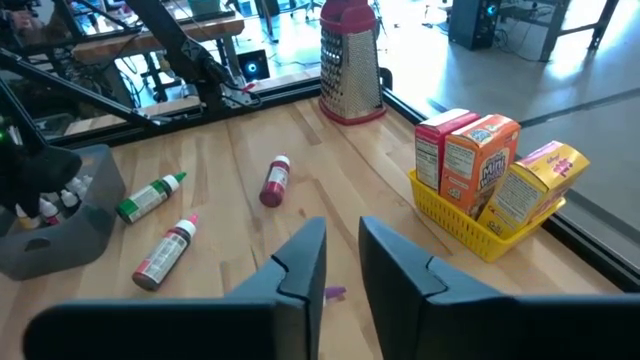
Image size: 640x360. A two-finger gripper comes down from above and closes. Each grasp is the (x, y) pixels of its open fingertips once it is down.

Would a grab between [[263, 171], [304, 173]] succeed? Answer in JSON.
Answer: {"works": true}

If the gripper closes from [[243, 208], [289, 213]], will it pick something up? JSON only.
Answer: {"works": false, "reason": "misses"}

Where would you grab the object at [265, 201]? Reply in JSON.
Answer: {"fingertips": [[257, 185], [301, 186]]}

